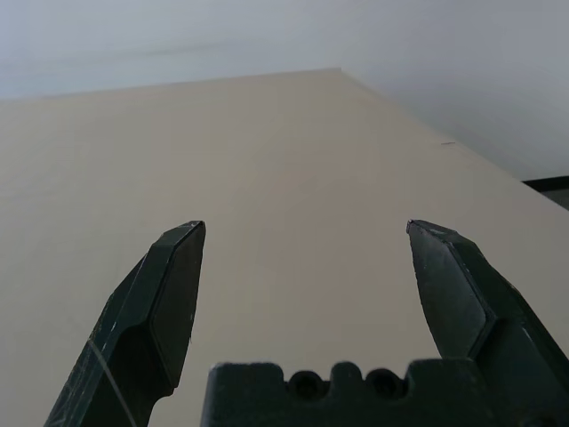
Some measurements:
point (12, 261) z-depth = 310 mm
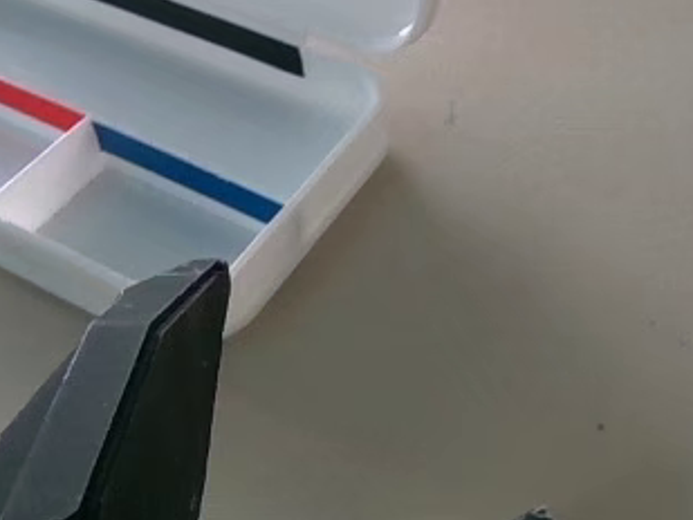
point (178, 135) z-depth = 239 mm
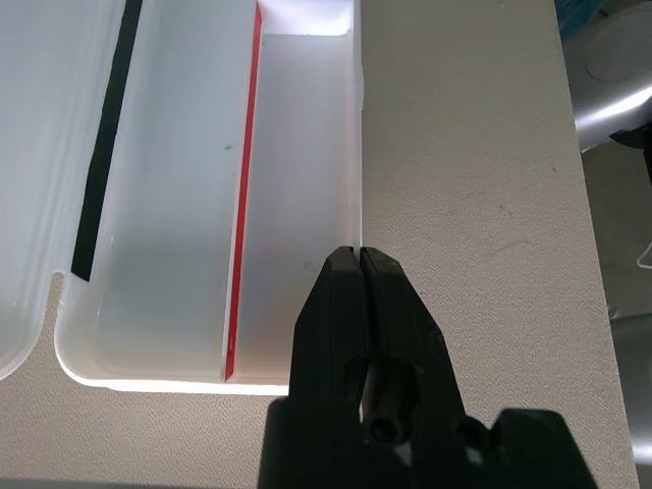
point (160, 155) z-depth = 145 mm
